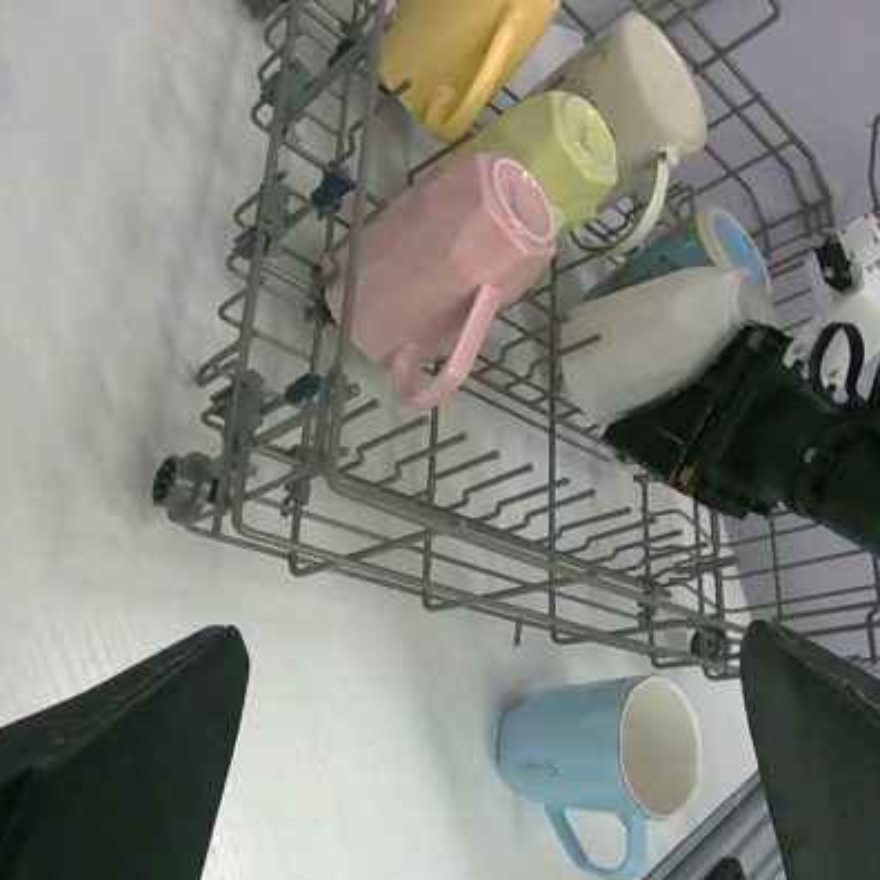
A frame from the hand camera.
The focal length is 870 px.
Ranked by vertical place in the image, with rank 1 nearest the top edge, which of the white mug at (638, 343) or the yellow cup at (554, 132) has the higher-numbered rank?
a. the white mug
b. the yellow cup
a
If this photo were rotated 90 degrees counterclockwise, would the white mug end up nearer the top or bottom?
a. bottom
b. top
b
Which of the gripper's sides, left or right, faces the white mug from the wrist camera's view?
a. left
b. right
b
